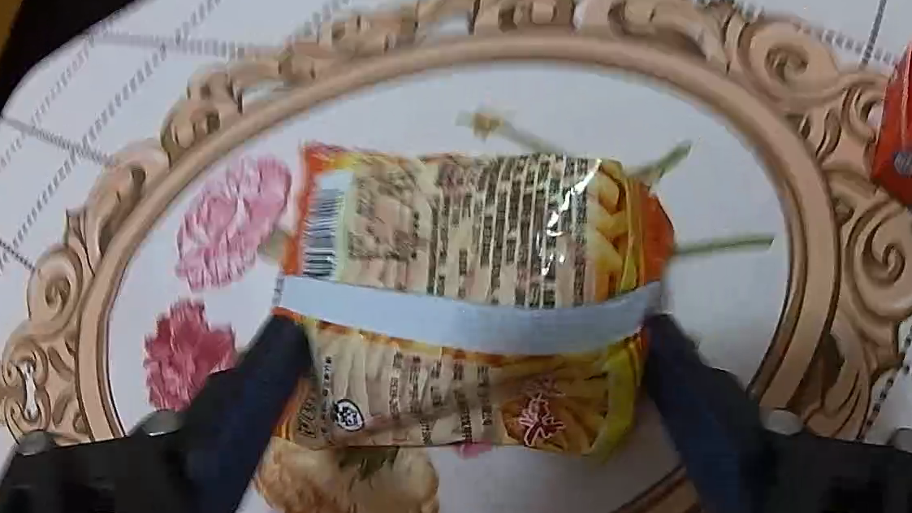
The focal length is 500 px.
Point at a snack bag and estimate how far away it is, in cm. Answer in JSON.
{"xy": [467, 297], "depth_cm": 10.0}
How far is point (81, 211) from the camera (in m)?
0.15
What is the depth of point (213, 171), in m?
0.15
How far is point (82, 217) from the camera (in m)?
0.15
